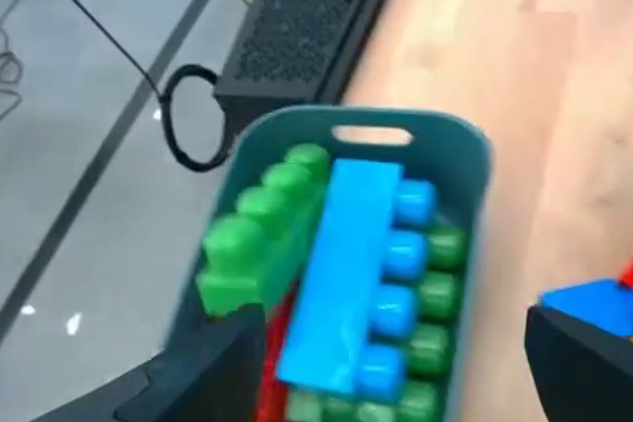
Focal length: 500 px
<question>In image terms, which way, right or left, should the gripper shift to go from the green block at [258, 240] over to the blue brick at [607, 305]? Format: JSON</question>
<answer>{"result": "right"}</answer>
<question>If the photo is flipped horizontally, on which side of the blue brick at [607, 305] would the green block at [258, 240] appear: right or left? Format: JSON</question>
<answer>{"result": "right"}</answer>
